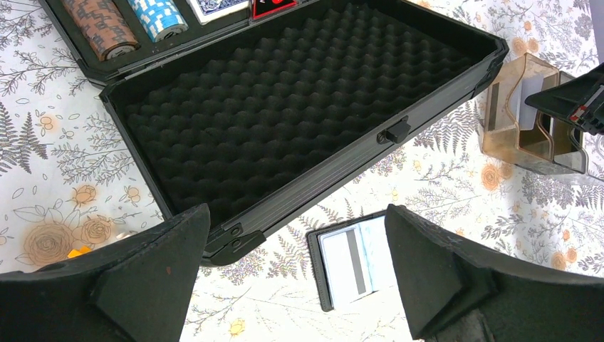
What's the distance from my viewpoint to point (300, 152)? About 9.6 inches.
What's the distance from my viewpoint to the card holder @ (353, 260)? About 15.9 inches.
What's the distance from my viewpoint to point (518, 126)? About 18.4 inches.
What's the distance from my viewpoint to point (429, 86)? About 11.0 inches.
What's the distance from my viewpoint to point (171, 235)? About 4.1 inches.
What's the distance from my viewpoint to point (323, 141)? About 9.7 inches.
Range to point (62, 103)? About 12.4 inches.
